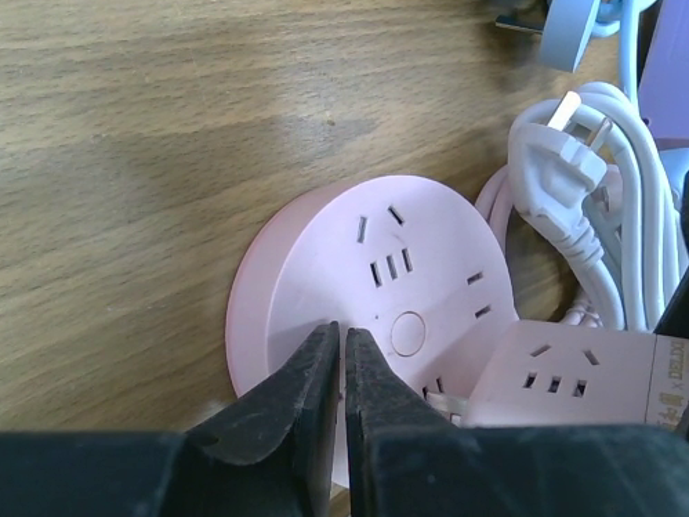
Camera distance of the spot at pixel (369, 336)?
13.1 cm
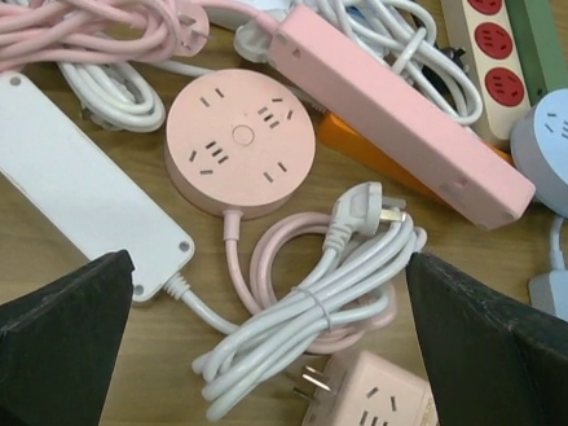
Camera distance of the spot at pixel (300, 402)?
32.0 cm
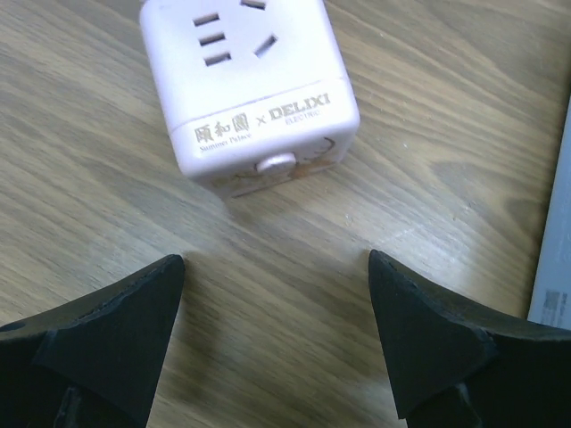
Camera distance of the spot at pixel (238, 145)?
9.9 cm
